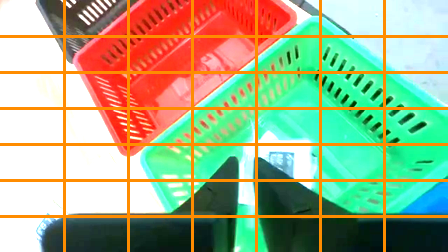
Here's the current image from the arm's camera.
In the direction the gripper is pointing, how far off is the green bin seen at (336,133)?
2.6 inches.
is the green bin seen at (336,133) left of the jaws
No.
